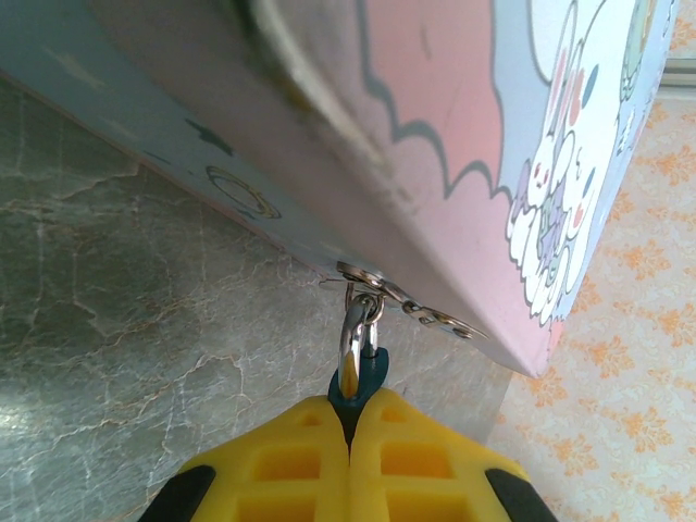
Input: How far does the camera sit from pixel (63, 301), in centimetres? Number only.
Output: 8.8
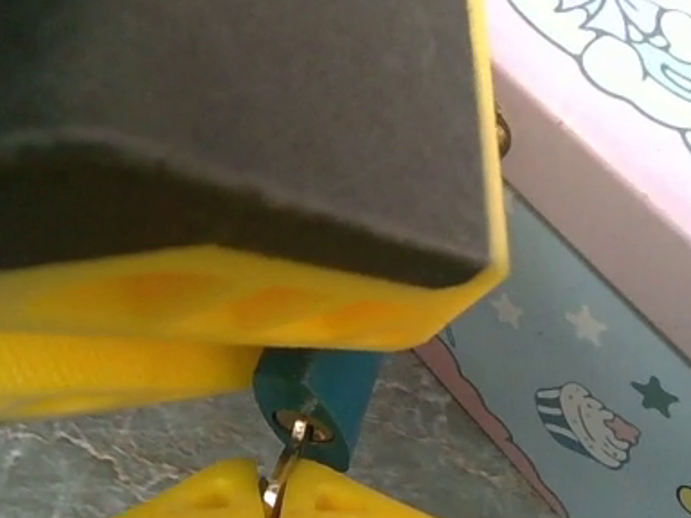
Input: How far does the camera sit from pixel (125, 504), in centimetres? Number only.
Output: 12.4
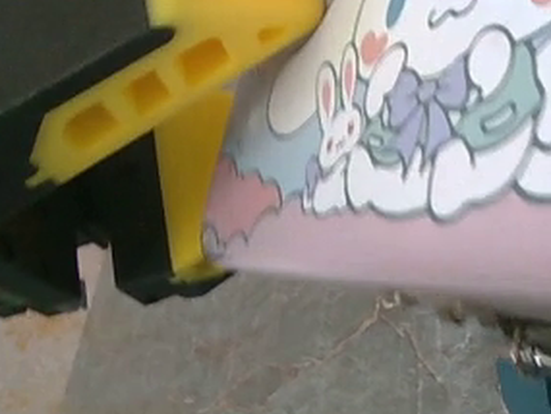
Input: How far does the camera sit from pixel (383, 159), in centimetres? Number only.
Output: 10.9
